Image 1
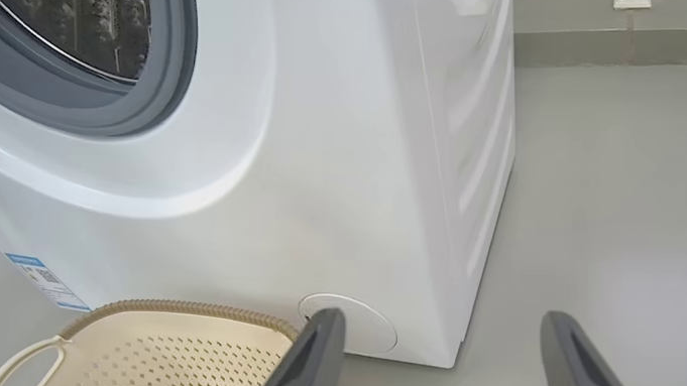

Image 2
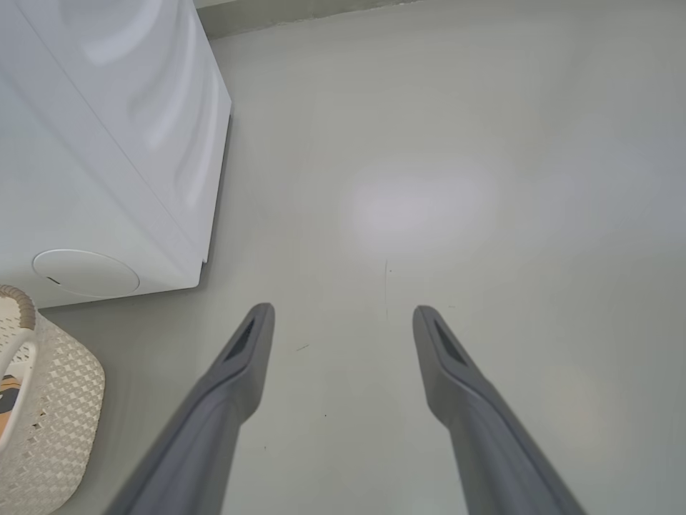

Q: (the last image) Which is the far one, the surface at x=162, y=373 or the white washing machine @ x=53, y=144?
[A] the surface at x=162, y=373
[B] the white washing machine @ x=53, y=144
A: A
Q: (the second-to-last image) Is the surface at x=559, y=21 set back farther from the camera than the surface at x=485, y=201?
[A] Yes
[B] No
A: A
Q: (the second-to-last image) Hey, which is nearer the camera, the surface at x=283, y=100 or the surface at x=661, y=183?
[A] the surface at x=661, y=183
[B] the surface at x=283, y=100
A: B
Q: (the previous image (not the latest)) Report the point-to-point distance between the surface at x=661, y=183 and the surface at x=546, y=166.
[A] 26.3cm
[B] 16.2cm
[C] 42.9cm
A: B
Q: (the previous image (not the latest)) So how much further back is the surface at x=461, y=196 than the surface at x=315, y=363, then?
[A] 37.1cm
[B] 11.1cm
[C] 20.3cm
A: A
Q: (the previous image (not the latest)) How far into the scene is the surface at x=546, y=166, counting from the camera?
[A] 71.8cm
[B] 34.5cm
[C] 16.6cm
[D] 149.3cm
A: A
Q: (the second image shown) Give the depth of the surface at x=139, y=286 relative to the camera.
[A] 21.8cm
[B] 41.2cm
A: B
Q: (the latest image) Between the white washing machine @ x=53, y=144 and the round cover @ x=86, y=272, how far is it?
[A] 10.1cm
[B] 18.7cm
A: B
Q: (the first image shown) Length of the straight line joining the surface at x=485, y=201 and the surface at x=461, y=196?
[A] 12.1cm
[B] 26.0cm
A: A
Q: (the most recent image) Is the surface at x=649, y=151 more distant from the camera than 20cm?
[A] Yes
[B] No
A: A
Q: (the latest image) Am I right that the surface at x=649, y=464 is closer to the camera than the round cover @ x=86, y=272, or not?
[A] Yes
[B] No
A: A
